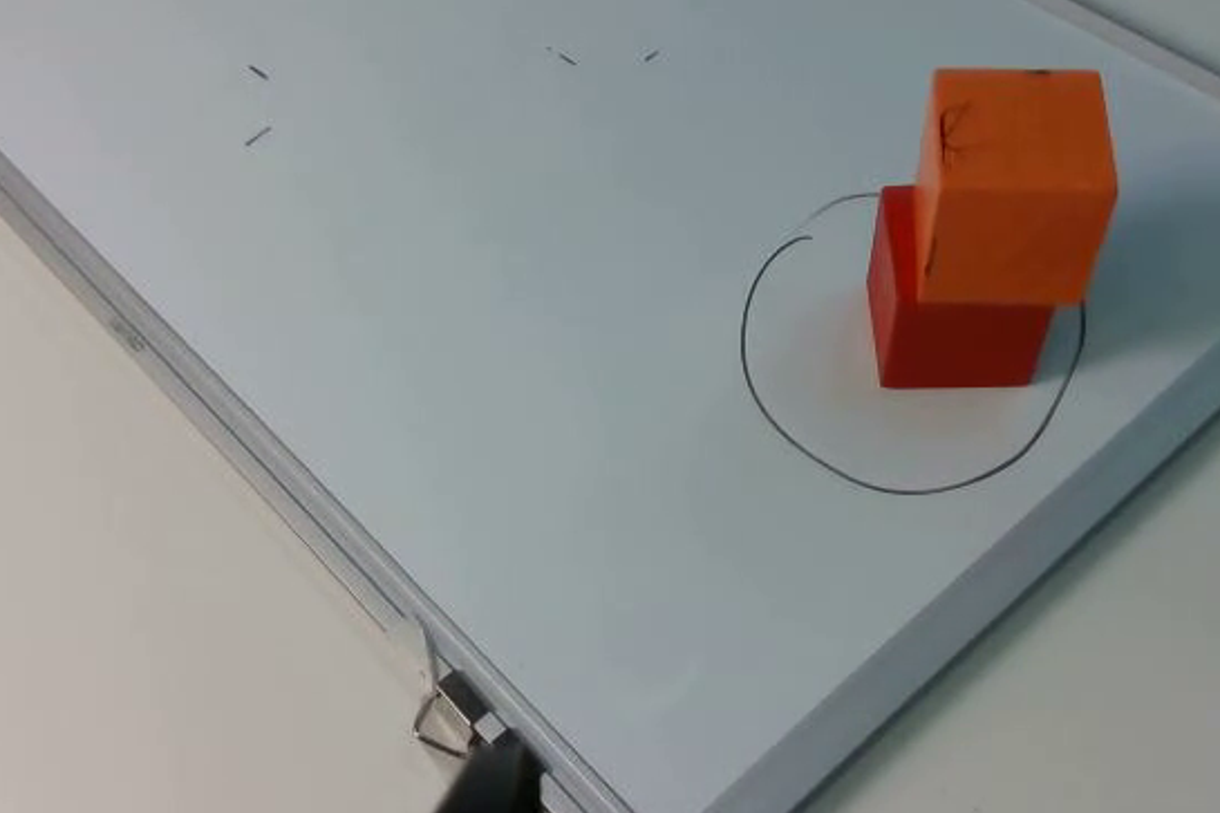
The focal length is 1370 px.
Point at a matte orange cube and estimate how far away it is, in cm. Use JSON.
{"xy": [1017, 153], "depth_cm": 40.1}
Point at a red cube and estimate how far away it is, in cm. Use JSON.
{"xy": [934, 346], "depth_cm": 45.9}
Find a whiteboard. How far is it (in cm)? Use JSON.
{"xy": [446, 164], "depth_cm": 56.7}
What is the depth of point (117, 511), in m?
0.486
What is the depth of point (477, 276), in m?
0.530
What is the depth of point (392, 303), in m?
0.525
